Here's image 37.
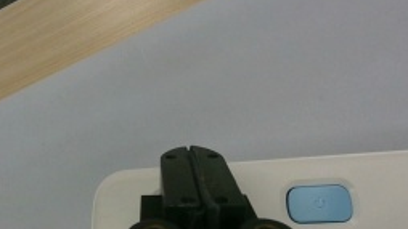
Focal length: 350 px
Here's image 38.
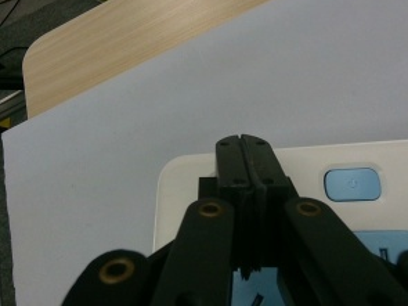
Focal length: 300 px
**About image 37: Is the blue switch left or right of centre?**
Right.

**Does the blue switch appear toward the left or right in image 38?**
Right.

